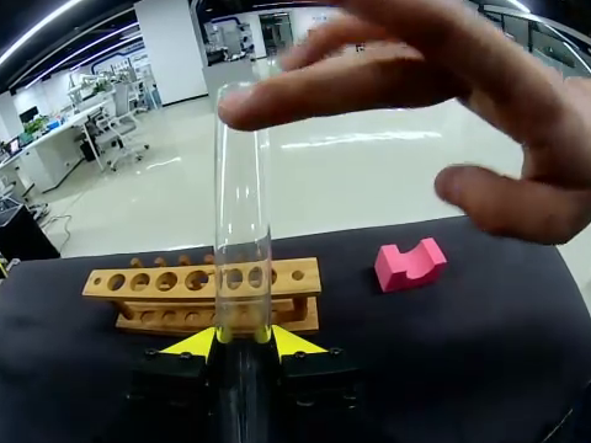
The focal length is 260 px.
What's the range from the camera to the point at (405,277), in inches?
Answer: 10.8in.
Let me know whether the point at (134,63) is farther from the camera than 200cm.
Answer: Yes.
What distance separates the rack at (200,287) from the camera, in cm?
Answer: 21.8cm.
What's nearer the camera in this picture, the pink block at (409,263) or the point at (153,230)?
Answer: The pink block at (409,263).
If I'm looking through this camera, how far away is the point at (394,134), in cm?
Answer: 265.9cm.
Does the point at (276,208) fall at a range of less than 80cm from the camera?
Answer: No.
